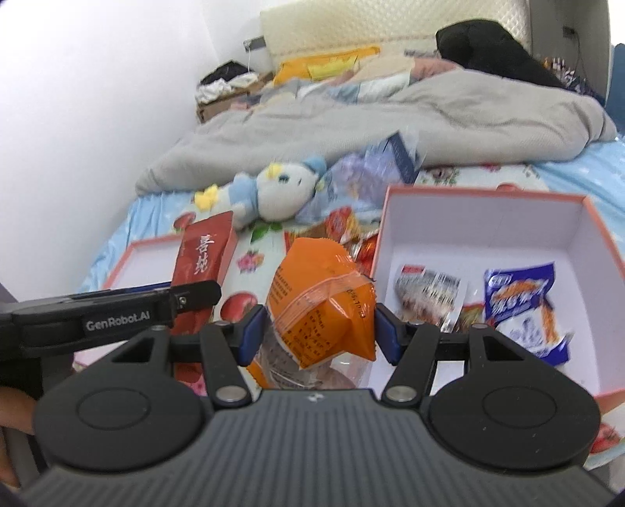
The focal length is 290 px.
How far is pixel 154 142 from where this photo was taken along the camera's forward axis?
55.51 inches

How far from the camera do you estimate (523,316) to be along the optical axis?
285mm

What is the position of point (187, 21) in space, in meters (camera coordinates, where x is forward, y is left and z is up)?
(1.475, 0.928, 1.575)

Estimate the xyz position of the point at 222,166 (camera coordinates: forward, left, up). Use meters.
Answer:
(0.721, 0.249, 0.196)

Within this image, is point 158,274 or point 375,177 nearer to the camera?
point 375,177

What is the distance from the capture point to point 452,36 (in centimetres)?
90.9

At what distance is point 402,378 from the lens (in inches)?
2.45

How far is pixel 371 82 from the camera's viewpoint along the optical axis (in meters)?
0.941

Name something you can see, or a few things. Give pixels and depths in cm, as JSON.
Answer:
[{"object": "orange snack packet", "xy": [320, 296], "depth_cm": 11.7}, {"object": "blue packet", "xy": [524, 304], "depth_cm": 29.2}, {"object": "pink box", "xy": [508, 203], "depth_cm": 36.4}, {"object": "silver packet", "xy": [430, 296], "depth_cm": 35.7}]

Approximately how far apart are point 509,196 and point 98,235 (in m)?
1.506

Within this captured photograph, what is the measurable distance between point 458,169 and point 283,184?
0.392m

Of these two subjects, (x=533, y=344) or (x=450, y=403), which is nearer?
(x=450, y=403)

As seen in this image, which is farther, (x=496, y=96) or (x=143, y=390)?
(x=496, y=96)

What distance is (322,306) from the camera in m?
0.114

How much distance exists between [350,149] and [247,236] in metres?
0.297

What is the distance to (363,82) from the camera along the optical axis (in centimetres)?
95.9

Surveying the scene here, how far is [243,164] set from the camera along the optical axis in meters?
0.702
